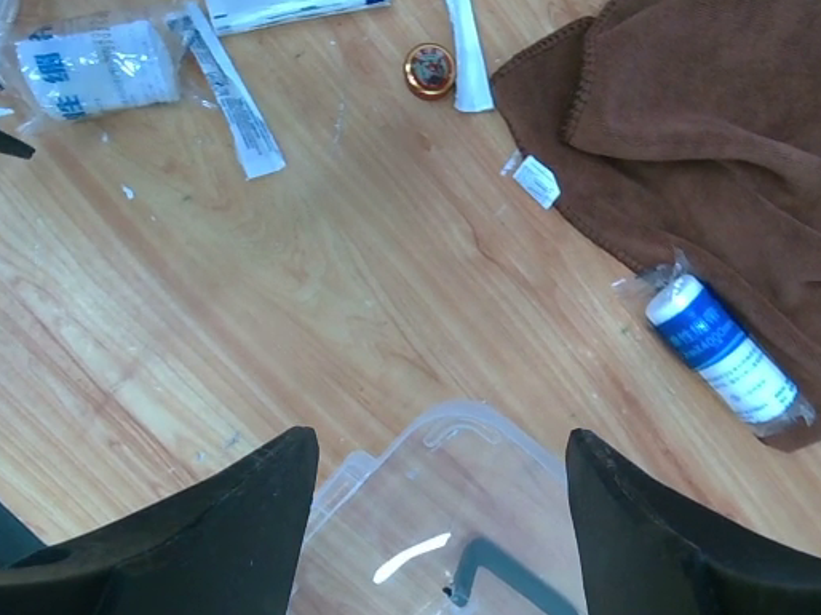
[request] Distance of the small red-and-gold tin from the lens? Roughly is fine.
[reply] Depth: 30 cm.
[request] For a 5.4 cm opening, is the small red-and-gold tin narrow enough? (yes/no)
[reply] yes
